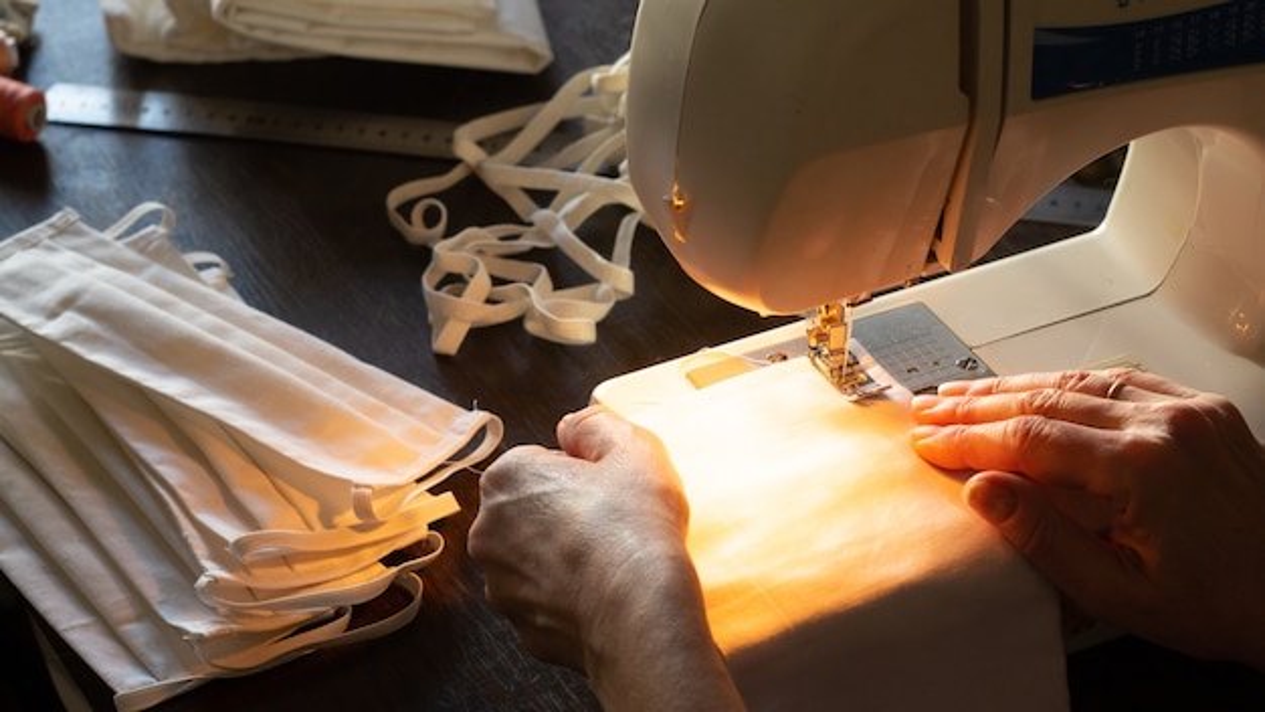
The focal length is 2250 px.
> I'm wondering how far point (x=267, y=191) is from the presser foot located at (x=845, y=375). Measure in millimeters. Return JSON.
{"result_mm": 332}
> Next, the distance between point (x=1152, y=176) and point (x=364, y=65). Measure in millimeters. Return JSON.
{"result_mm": 409}
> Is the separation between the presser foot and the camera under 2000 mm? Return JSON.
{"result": true}
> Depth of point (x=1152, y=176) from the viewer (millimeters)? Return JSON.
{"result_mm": 847}
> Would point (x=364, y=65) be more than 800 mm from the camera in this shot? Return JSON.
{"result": true}
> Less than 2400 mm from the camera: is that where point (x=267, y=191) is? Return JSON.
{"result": true}
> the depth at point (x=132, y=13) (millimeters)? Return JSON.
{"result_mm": 1082}
